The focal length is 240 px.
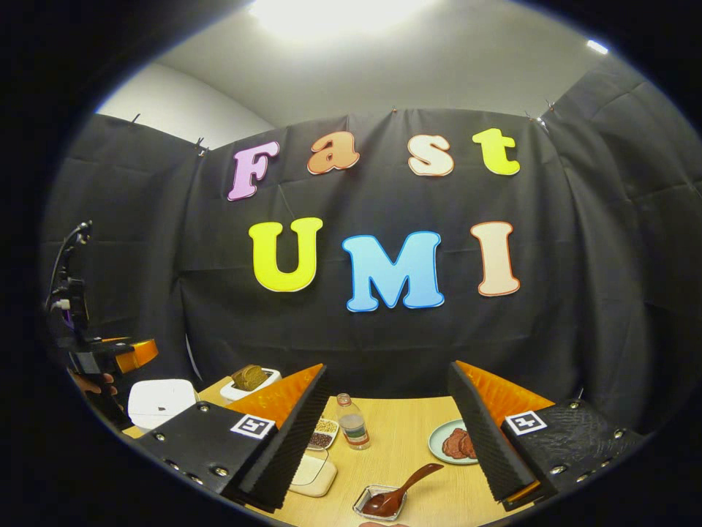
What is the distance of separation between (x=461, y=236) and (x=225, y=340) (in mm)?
1092

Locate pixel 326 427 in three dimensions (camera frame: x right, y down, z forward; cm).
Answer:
(-9.6, 53.8, 52.6)

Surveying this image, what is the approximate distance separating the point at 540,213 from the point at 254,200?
3.978 feet

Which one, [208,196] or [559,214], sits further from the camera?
[208,196]

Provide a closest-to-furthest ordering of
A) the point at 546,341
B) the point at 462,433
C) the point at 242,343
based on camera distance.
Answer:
the point at 462,433, the point at 546,341, the point at 242,343

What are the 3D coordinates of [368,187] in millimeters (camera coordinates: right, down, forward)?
(63, -340, 878)

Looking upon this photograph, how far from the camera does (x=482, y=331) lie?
70.3 cm

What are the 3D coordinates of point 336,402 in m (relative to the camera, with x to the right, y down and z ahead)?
(-0.072, 0.540, 0.680)

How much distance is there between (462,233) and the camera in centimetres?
77.1

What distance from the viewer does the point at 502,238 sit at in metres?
0.727

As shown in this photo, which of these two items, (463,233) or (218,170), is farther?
(218,170)

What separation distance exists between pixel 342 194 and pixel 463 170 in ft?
1.645

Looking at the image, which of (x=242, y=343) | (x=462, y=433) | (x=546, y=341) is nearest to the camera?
(x=462, y=433)

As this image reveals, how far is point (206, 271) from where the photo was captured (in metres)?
0.919

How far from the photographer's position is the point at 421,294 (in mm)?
777

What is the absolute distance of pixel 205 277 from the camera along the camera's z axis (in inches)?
36.06

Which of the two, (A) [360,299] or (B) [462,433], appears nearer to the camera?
(B) [462,433]

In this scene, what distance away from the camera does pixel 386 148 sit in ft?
2.922

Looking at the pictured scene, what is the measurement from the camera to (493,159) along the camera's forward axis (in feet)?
2.562

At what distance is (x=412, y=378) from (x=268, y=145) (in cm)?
133.4

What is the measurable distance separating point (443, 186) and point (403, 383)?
0.868 m

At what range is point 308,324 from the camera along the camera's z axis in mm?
861

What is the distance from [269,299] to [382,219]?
56.7 centimetres
